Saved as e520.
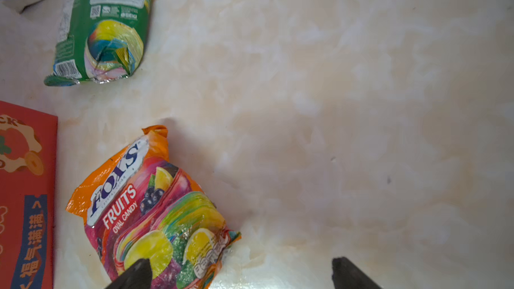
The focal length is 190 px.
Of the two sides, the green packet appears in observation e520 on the left.
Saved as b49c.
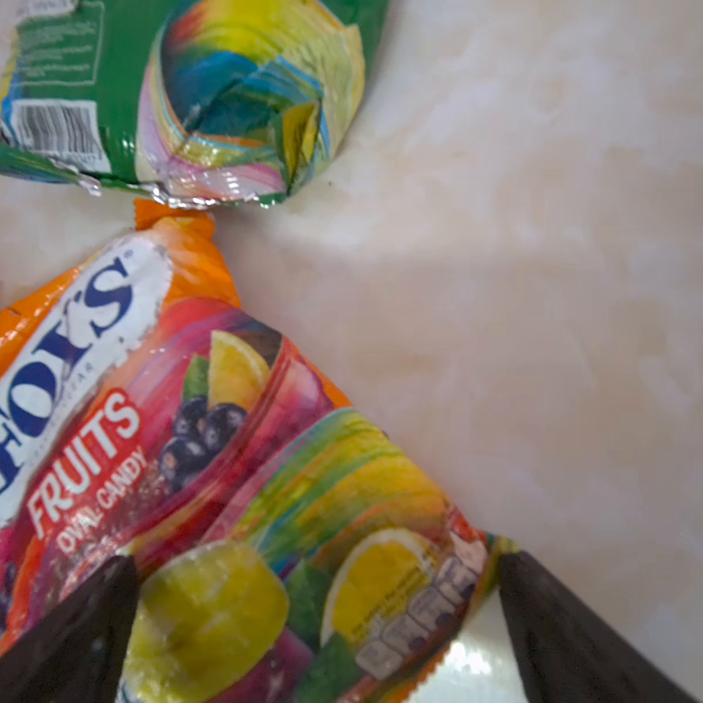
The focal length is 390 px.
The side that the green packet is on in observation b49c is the left.
